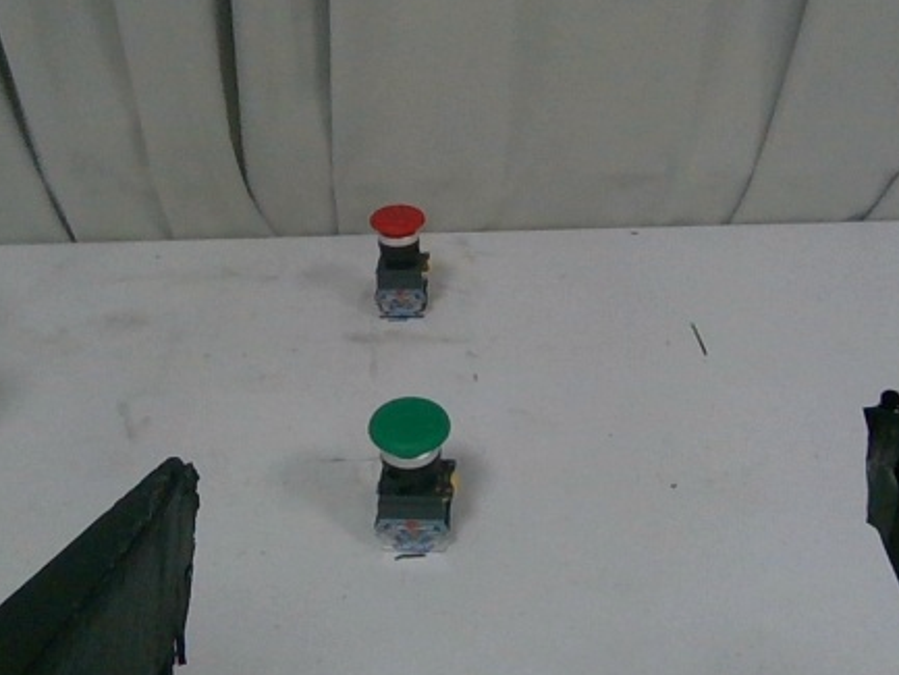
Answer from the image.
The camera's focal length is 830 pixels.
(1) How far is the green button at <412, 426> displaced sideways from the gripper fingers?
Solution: Left: 18 mm
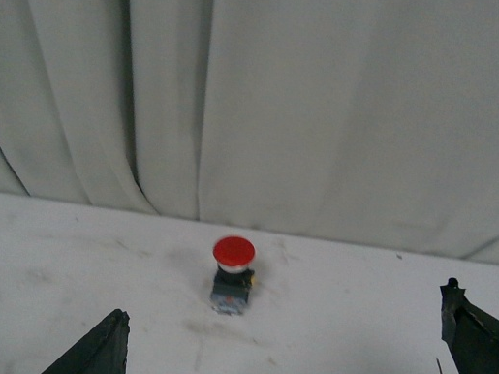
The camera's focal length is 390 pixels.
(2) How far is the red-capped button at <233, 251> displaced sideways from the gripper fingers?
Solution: Left: 14 mm
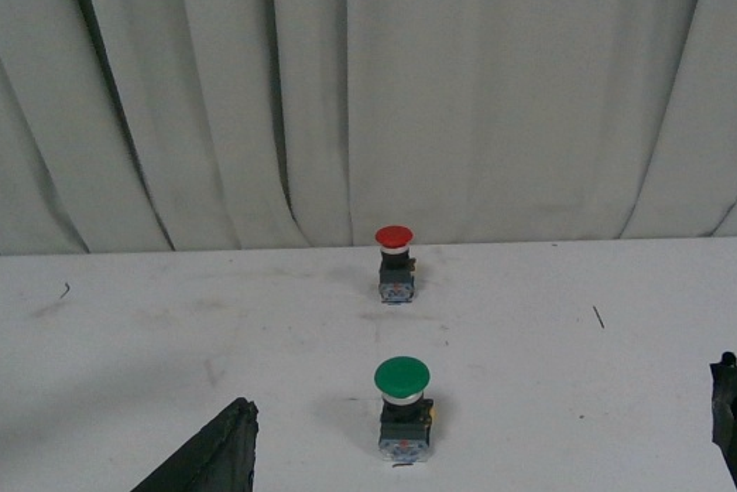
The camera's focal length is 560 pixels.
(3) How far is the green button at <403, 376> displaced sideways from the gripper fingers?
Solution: Left: 18 mm
